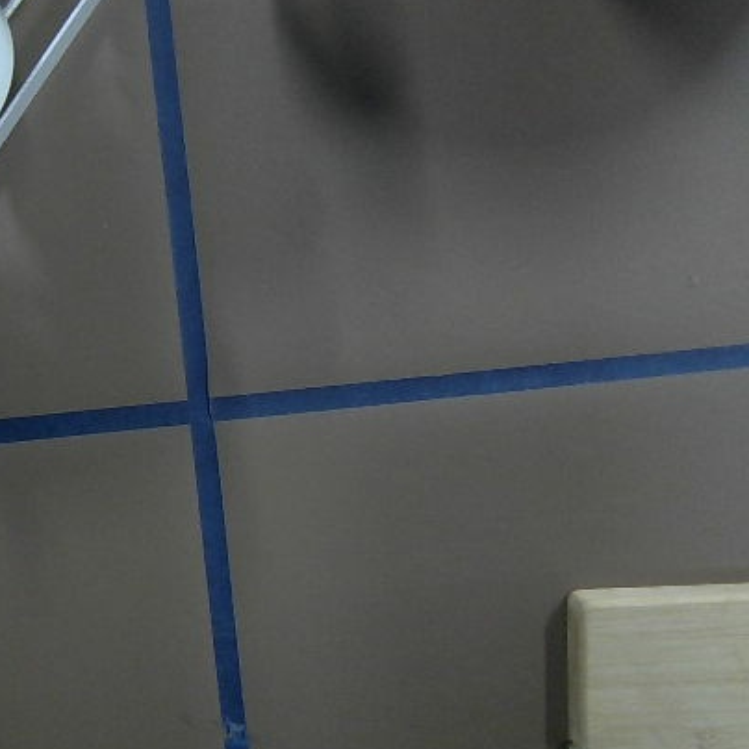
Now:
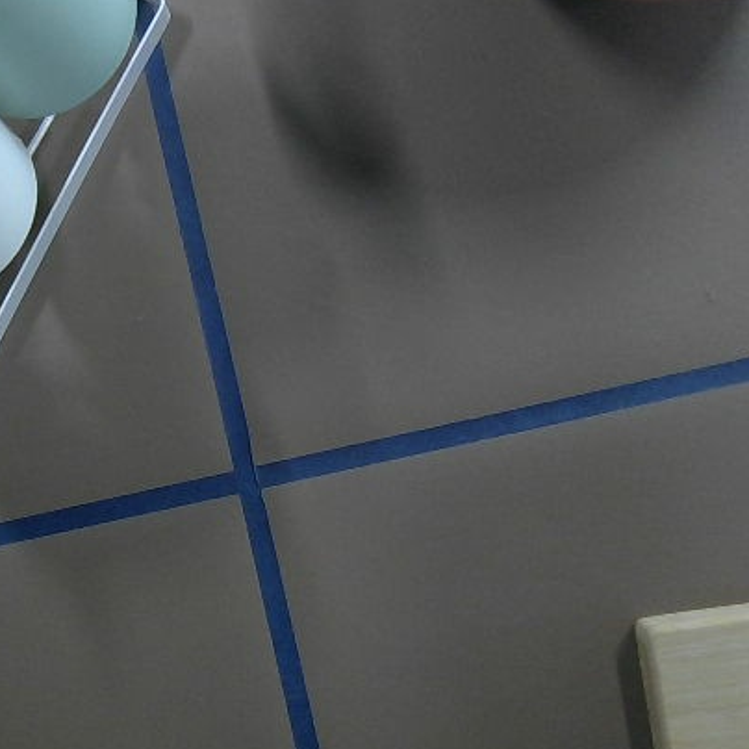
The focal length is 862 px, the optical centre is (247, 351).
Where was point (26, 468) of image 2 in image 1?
out of view
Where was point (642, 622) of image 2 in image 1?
[577, 594]
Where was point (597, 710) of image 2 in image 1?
[520, 676]
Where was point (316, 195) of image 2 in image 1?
[309, 117]
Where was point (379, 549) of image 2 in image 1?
[327, 497]
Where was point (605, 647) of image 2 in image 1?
[536, 616]
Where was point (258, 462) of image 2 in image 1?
[214, 394]
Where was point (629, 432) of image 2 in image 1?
[592, 407]
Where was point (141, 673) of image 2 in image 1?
[65, 598]
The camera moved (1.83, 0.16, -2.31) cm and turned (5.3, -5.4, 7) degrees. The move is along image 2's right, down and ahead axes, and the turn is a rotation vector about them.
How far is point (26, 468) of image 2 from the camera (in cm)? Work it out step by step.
Match in image 1: out of view, so can't triangulate
Depth by eye ≈ 37.3 cm
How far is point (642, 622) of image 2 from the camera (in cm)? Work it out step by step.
Match in image 1: (577, 594)
Lens distortion: small
With the camera's turn undone = (577, 594) rotated by (-5.3, 5.4, -7) degrees = (720, 645)
Shift in x = 720 − 642 = 78 px
Pixels from centre = 720 − 247 = 473 px
Depth = (focal length × move right − pixels from centre × move ahead) ÷ shift = (862 × 1.83 − 473 × (-2.31)) ÷ 78 = (1577.46 − (-1092.63)) ÷ 78 = 2670.09 ÷ 78 = 34.2 cm
